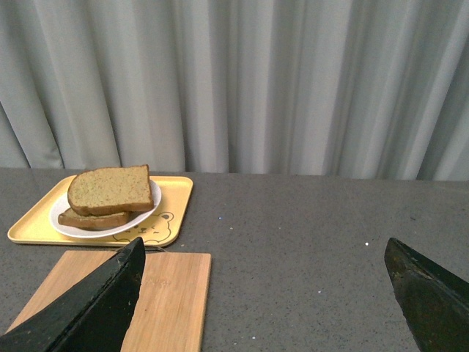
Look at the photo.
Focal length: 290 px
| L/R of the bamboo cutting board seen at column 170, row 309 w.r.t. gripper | Left. |
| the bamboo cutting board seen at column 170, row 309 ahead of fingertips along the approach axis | 162 mm. |
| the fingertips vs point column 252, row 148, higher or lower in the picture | Lower. |
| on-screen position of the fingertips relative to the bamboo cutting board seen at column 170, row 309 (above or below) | Above. |
